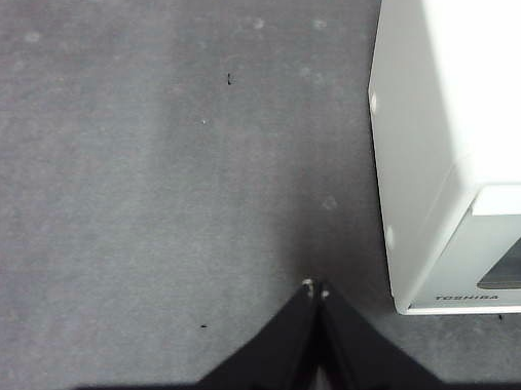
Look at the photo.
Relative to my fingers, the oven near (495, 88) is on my right.
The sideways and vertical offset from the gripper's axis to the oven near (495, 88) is 7.1 centimetres to the right and 4.7 centimetres up.
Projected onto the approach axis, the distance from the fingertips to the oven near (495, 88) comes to 8.9 centimetres.
